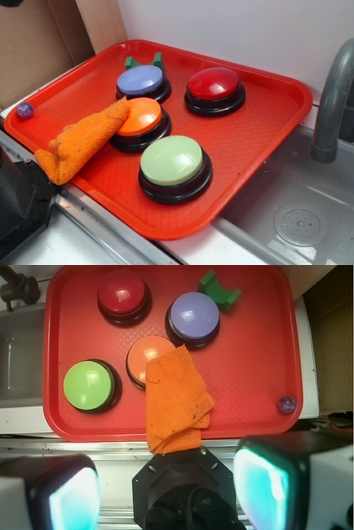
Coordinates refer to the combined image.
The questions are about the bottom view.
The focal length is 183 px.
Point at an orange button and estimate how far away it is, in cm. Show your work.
Location: (145, 356)
Opposite edges: (130, 375), (162, 337)
Apparent size = √((162 − 130)² + (375 − 337)²) = 50 px
True size ≈ 7.1 cm
Depth = focal length × true size / apparent size = 183 × 7.1 / 50 = 26.0 cm
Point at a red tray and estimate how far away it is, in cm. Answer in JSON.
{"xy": [249, 375], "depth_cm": 29.3}
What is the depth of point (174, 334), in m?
0.270
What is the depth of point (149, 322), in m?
0.294
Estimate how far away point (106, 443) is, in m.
0.281
